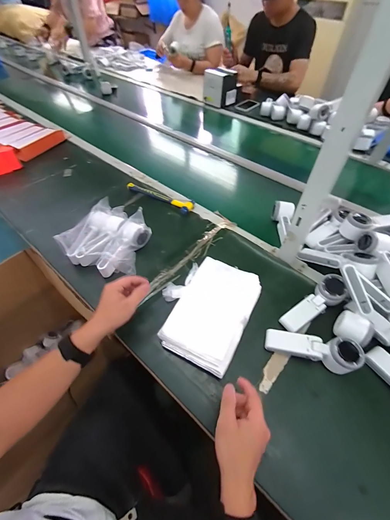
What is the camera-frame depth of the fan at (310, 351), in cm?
47.1
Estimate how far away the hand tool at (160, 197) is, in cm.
80.1
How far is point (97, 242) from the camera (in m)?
0.593
